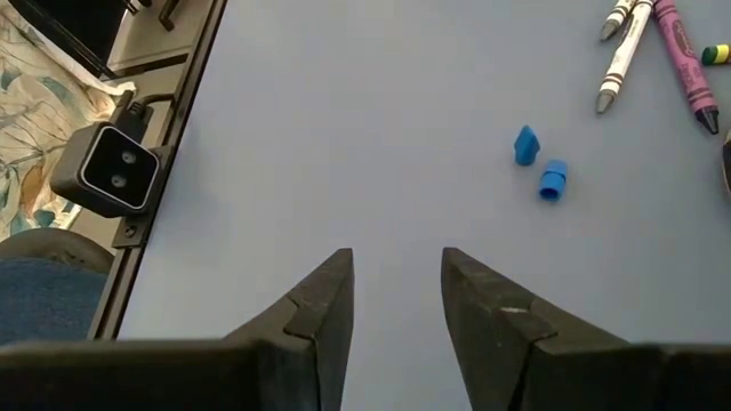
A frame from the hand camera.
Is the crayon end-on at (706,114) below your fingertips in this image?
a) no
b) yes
a
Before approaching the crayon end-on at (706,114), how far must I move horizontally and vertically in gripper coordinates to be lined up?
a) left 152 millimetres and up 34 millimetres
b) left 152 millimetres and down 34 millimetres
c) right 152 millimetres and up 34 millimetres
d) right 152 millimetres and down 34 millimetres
c
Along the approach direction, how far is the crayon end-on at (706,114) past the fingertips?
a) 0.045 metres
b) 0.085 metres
b
